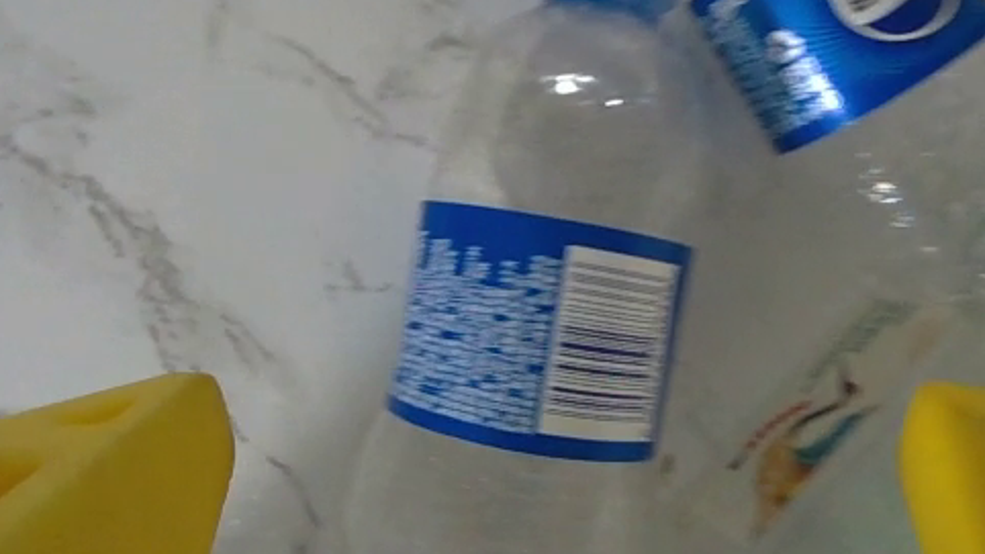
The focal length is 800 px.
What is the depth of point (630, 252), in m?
0.15
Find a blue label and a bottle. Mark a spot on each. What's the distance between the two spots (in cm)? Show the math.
Blue label: at (857, 1), depth ≈ 15.8 cm
Bottle: at (499, 520), depth ≈ 13.9 cm
Difference in the image plane ≈ 11.7 cm
Depth difference = 15.8 − 13.9 = 1.9 cm
Distance = √(difference in the image plane² + depth difference²) = √(11.7² + 1.9²) = 11.9 cm
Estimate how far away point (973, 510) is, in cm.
8.0
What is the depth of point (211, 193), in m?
0.18
